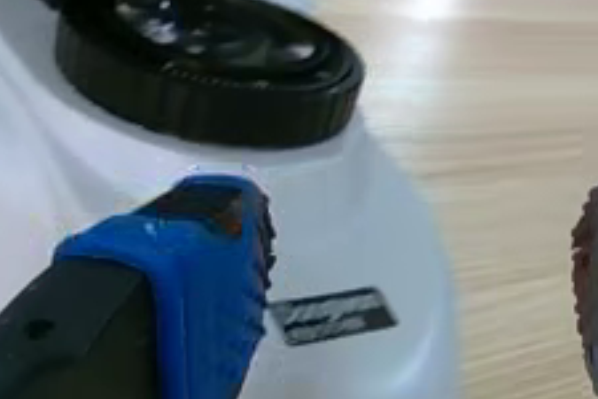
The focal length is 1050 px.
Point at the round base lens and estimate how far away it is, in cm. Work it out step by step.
Pixel: (219, 54)
Opposite edges: (54, 49), (363, 82)
Apparent size = √((363 − 54)² + (82 − 49)²) = 311 px
Physical size ≈ 6.1 cm
Depth = focal length × physical size ÷ apparent size = 1050 × 6.1 ÷ 311 = 20.6 cm
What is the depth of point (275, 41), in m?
0.214
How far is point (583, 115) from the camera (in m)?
0.495
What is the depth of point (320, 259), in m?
0.198
